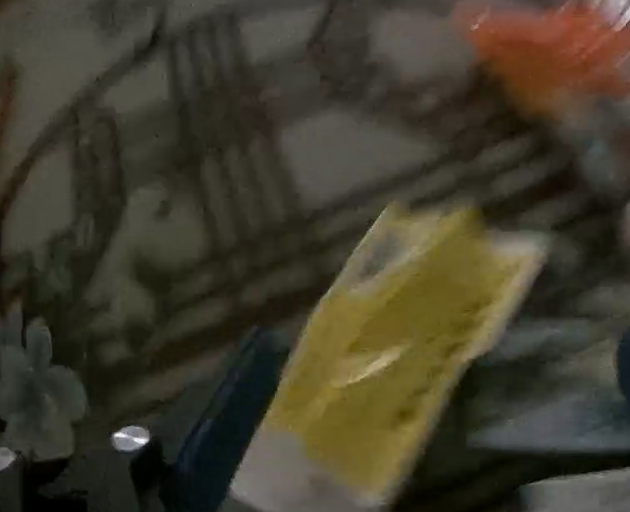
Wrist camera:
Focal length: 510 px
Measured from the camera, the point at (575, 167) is 235 millimeters away.
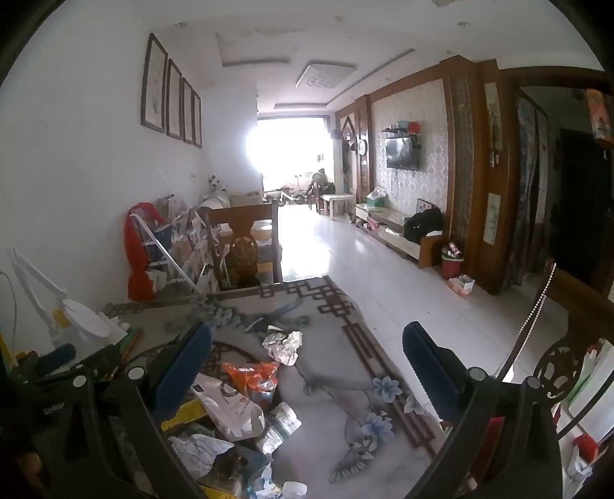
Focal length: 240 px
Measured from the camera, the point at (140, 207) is 992 millimeters away.
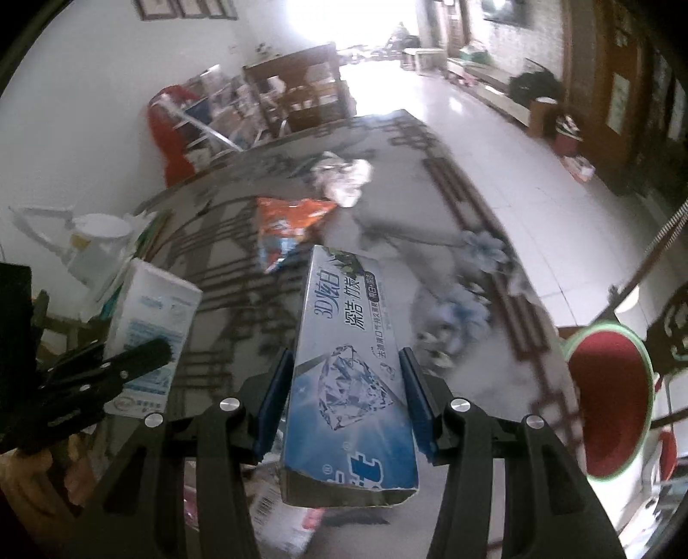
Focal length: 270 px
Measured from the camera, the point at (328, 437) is 74 millimeters away.
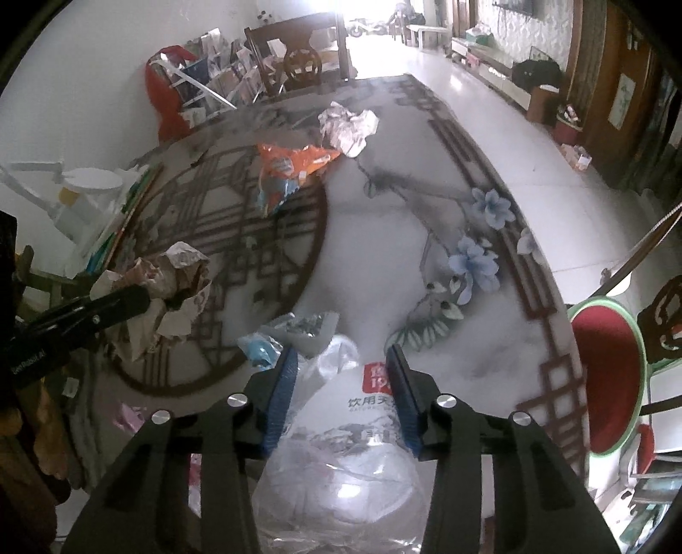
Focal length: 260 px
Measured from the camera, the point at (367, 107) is 407 millimeters away.
